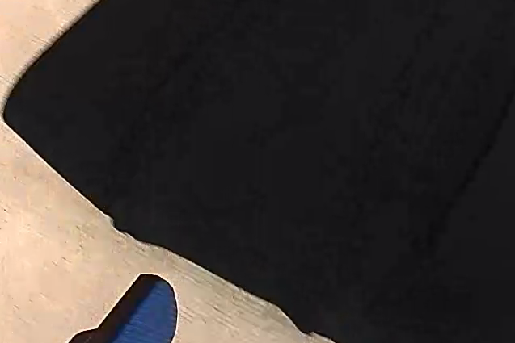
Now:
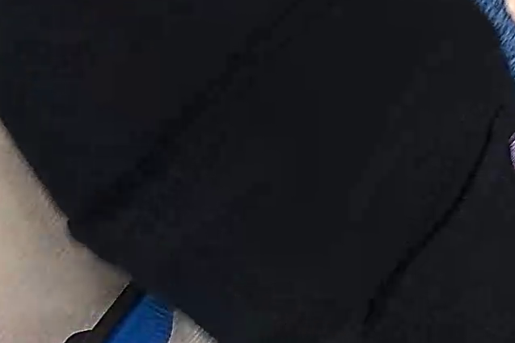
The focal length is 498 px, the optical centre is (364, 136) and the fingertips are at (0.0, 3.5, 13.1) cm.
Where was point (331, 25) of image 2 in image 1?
[290, 13]
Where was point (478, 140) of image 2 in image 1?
[509, 60]
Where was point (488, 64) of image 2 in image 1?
out of view
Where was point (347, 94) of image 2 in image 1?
[321, 64]
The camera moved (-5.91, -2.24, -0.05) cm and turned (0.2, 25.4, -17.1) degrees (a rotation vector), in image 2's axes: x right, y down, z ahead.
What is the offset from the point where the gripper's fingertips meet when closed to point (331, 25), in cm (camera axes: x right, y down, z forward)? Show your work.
Same point in image 1: (290, 13)
Lens distortion: small
Corrected for the turn = (290, 13) rotated by (-0.2, -25.4, 17.1) degrees = (85, -61)
Parallax in x = 85 - 331 = -246 px
Pixels from centre = 85 - 364 = -279 px
Depth = (focal length * move right - pixels from centre * move ahead) / parallax = (498 * (-5.91) - (-279) * (-0.05)) / (-246) = (-2943.18 - 13.95) / (-246) = -2957.13 / (-246) = 12.0 cm
Right of the camera = (x - centre x) * depth / focal length = (331 - 364) * 12.0 / 498 = -0.8 cm
Down from the camera = (y - centre y) * depth / focal length = (25 - 136) * 12.0 / 498 = -2.7 cm
Offset = (right, down, depth) - fingertips = (-0.8, -2.7, 12.0) - (0.0, 3.5, 13.1) = (-0.8, -6.2, -1.1) cm
Would closing now pinch that exact spot? no
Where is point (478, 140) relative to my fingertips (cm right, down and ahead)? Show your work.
Same point in image 1: (509, 60)
Lens distortion: small
Corrected for the turn = (509, 60) rotated by (-0.2, -25.4, 17.1) degrees = (302, 76)
Parallax in x = 302 - 478 = -176 px
Pixels from centre = 302 - 364 = -62 px
Depth = (focal length * move right - pixels from centre * move ahead) / parallax = (498 * (-5.91) - (-62) * (-0.05)) / (-176) = (-2943.18 - 3.1) / (-176) = -2946.28 / (-176) = 16.7 cm
Right of the camera = (x - centre x) * depth / focal length = (478 - 364) * 16.7 / 498 = 3.8 cm
Down from the camera = (y - centre y) * depth / focal length = (140 - 136) * 16.7 / 498 = 0.1 cm
Offset = (right, down, depth) - fingertips = (3.8, 0.1, 16.7) - (0.0, 3.5, 13.1) = (3.8, -3.4, 3.6) cm
Would closing now pinch that exact spot? no
